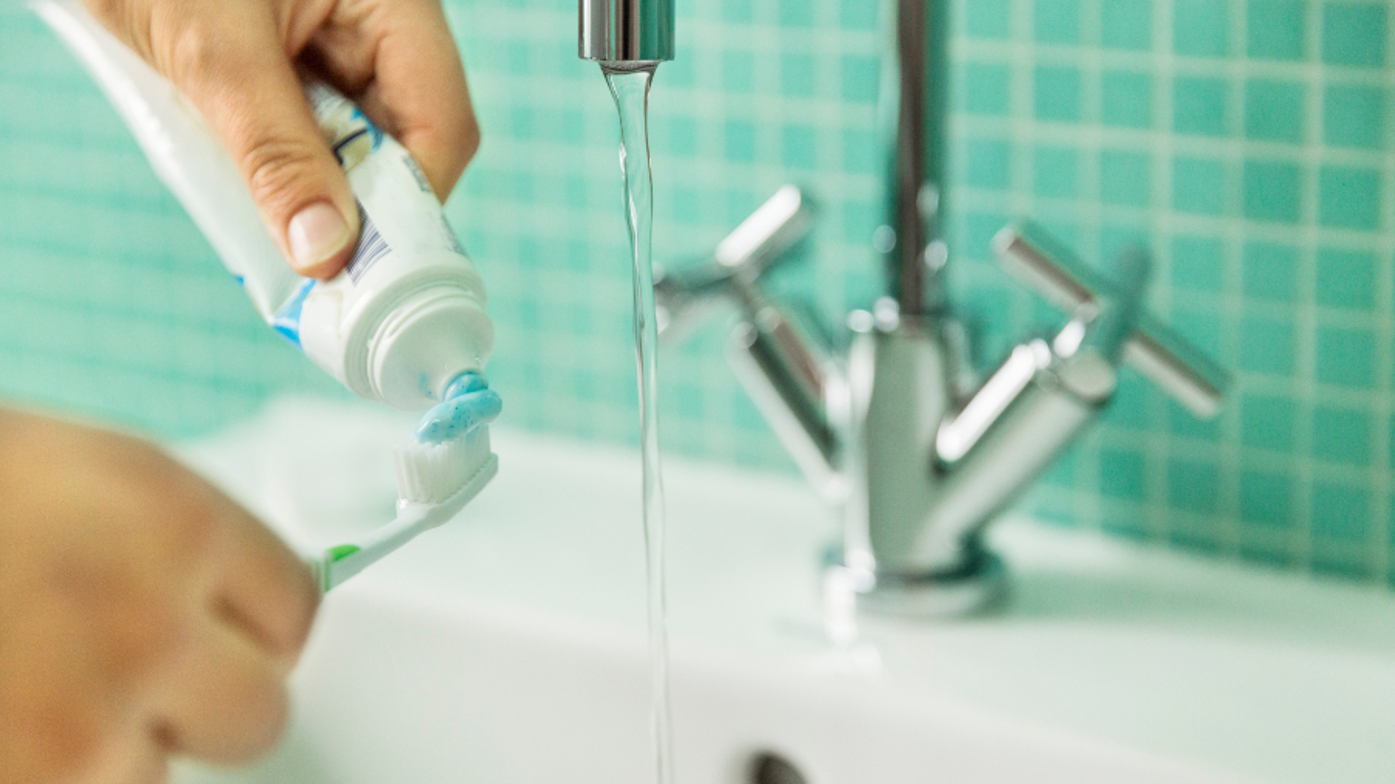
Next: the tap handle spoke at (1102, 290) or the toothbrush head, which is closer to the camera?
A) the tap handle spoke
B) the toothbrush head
B
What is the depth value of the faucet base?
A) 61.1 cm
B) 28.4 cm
A
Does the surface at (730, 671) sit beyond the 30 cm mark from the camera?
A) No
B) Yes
B
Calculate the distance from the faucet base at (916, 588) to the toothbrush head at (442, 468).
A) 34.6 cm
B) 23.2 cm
B
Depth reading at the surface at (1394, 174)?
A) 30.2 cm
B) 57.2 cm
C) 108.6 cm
B
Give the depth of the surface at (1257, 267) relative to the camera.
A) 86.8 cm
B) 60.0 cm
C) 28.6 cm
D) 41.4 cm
B
